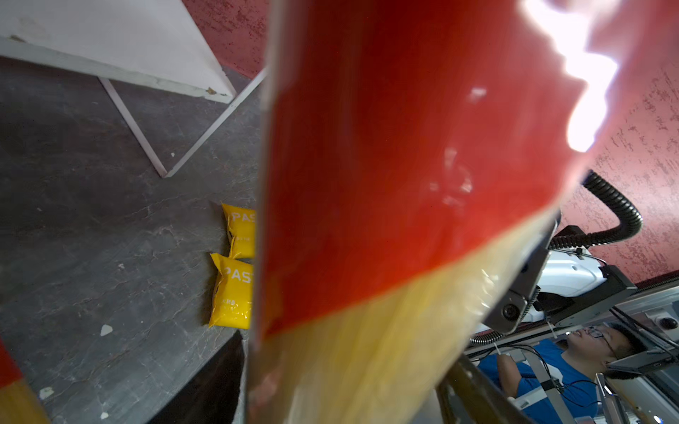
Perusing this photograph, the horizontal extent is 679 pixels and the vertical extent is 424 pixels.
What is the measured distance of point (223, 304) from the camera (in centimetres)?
30.0

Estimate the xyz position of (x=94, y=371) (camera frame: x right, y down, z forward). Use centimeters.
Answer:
(-20.5, 12.8, 20.1)

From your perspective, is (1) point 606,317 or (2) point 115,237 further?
(1) point 606,317

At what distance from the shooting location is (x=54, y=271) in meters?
0.209

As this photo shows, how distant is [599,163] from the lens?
577mm

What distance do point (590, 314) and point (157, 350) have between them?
0.518 m

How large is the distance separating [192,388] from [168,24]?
11.96 inches

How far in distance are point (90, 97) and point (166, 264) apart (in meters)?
0.226

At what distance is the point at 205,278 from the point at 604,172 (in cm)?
88.1

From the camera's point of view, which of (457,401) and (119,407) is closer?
(457,401)

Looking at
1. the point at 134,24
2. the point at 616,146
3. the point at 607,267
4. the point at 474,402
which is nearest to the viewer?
the point at 474,402

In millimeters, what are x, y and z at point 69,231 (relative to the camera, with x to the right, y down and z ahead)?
(-259, 19, 230)

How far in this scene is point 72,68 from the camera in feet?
0.484

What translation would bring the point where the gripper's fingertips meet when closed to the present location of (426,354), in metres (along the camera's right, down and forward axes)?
(0.022, -0.020, -0.039)

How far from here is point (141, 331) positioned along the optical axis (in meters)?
0.239

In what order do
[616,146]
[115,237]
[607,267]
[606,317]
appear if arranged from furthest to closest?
[616,146]
[606,317]
[607,267]
[115,237]

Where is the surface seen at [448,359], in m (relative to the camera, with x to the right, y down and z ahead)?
(0.029, 0.036, 0.062)

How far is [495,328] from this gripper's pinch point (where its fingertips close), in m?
0.087

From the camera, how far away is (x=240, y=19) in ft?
1.901

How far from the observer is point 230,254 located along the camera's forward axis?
1.170 ft

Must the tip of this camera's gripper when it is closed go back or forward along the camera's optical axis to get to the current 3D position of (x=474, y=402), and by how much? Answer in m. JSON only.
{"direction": "back", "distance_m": 0.028}

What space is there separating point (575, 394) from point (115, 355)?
1.033 meters

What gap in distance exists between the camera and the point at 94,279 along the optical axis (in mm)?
228

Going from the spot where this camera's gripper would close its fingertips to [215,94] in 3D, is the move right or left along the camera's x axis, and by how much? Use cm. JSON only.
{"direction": "left", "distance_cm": 12.6}

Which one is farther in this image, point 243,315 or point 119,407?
point 243,315

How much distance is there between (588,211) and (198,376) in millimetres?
855

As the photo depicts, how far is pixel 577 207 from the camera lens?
1.979ft
